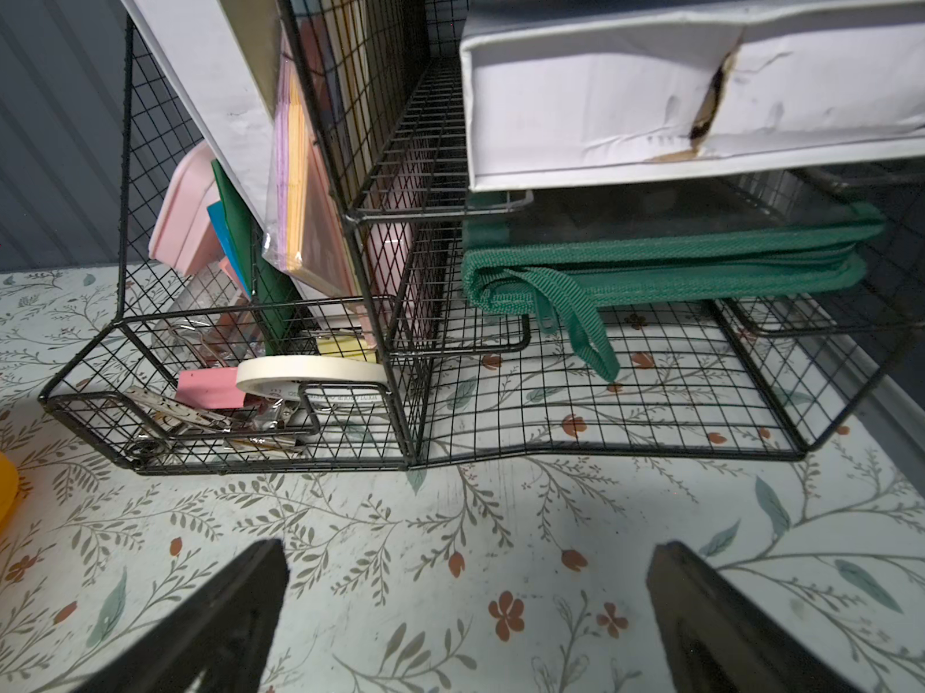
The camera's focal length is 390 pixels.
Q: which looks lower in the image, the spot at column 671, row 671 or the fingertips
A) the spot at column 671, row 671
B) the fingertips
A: A) the spot at column 671, row 671
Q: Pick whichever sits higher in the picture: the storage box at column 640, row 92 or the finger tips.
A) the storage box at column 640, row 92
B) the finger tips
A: A) the storage box at column 640, row 92
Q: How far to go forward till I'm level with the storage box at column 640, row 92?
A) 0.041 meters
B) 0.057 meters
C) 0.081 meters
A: C) 0.081 meters
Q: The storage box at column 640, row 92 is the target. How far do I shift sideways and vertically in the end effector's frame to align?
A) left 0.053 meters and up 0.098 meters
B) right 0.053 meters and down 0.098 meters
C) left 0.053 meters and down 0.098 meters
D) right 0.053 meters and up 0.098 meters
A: D) right 0.053 meters and up 0.098 meters
